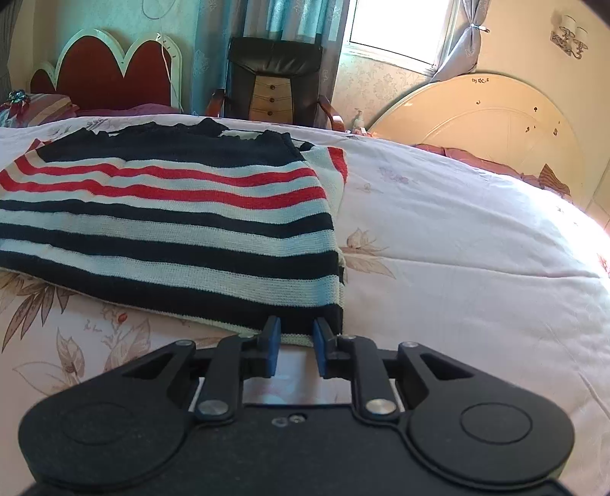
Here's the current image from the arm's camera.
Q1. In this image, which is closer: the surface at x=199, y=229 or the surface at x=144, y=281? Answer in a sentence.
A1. The surface at x=144, y=281 is nearer.

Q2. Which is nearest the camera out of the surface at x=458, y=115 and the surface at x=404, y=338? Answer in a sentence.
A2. Pretty sure it's the surface at x=404, y=338.

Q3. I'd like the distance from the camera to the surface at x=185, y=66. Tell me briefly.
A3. Roughly 123.1 cm from the viewpoint.

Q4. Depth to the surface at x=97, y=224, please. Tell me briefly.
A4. Roughly 18.4 cm.

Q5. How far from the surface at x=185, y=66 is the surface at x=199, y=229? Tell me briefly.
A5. Somewhere around 159.1 cm.

